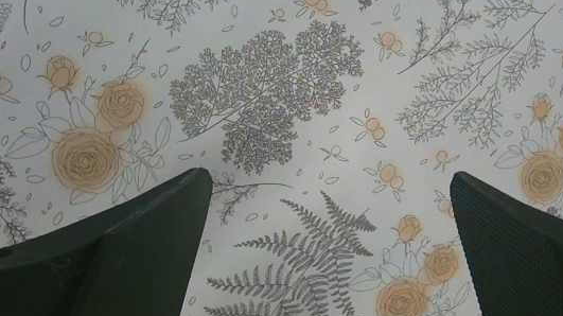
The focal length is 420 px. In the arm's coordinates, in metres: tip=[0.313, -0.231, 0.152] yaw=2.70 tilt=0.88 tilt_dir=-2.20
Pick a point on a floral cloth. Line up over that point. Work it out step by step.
Floral cloth: at (339, 83)
Spot straight below the gripper: (284, 152)
Gap right in the image ≈ 0.038 m
Gap up in the image ≈ 0.047 m
Image right, in the arm's axes = (cos(yaw), sin(yaw)) = (cos(2.70), sin(2.70)) = (-0.904, 0.427)
Image up, in the arm's axes = (-sin(yaw), cos(yaw)) = (-0.427, -0.904)
Move = gap right · image right + gap up · image up = 0.038 · (-0.904, 0.427) + 0.047 · (-0.427, -0.904) = (-0.054, -0.026) m
Goal = tip + move = (0.313, -0.231) + (-0.054, -0.026) = (0.259, -0.257) m
Length of the move = √((-0.054)² + (-0.026)²) = 0.060 m
Lined up to begin with (within 0.02 m)? 0.060 ≥ 0.02, so no
